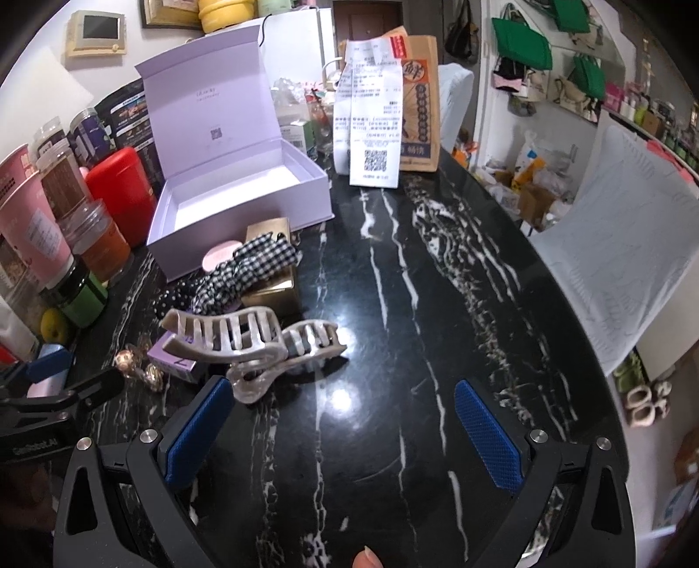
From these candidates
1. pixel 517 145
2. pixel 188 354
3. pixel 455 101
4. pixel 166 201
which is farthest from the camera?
pixel 517 145

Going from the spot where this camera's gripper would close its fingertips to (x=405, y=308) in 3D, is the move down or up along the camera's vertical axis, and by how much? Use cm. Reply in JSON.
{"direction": "up", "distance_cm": 2.8}

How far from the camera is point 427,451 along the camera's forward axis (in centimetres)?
15.5

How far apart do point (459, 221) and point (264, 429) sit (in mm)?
315

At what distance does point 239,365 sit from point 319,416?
0.065 metres

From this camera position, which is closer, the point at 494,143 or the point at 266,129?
the point at 266,129

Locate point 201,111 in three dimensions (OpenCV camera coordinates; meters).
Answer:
(-0.249, -0.326, 0.335)

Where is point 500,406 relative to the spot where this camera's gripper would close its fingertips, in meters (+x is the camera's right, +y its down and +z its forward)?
(0.056, 0.004, -0.048)

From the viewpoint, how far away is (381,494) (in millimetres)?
138

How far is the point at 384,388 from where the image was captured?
18.7 centimetres

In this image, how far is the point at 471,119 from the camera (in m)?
1.562

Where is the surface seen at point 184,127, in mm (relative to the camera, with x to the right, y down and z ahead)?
(-277, -296, 336)

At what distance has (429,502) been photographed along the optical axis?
0.131m

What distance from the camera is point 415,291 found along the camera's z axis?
0.800 ft

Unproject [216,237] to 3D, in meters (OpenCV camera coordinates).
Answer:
(-0.143, -0.069, 0.272)

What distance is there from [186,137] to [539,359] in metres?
0.578

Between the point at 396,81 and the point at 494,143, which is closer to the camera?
the point at 396,81

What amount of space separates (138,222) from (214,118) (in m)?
0.220

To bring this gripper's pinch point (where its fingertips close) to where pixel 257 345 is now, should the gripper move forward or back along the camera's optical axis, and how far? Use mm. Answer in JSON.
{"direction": "forward", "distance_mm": 24}

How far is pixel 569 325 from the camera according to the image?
20.3 centimetres

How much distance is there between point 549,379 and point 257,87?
58.3cm

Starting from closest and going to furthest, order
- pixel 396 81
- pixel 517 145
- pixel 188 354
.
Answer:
pixel 188 354
pixel 396 81
pixel 517 145

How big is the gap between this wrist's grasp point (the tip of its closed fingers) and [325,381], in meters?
0.072

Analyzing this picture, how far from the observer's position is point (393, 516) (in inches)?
5.02

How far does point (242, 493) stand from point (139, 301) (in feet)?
0.839

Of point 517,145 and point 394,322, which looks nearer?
point 394,322

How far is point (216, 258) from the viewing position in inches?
10.31
